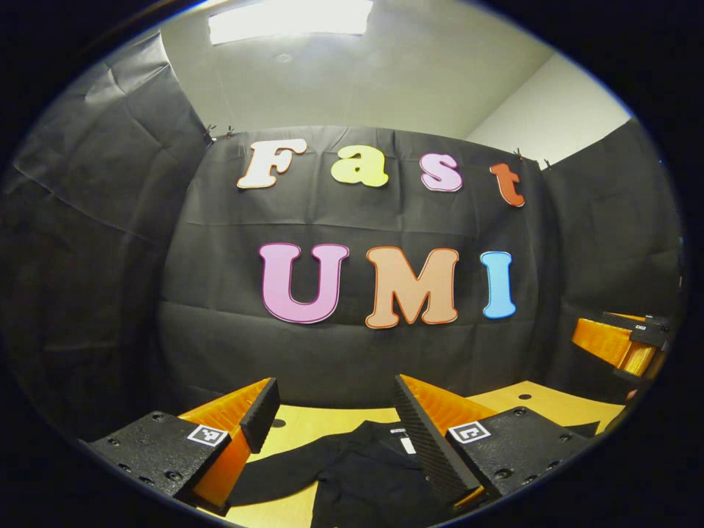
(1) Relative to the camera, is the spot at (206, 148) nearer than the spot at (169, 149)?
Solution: no
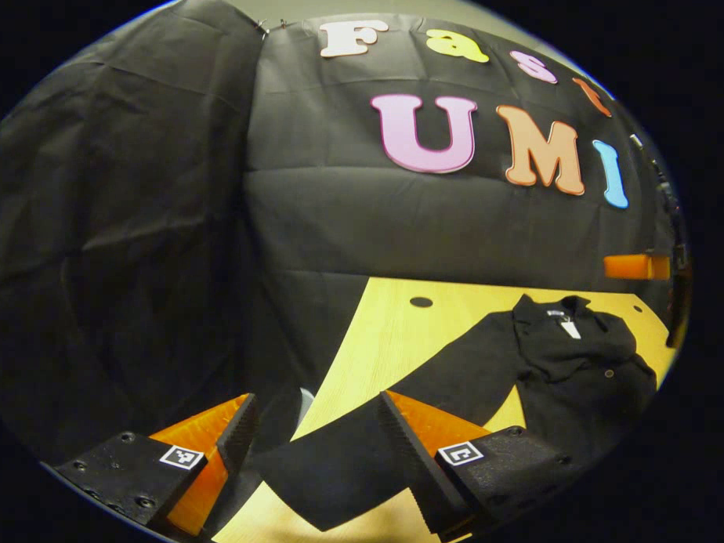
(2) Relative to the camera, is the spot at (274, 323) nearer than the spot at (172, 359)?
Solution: no
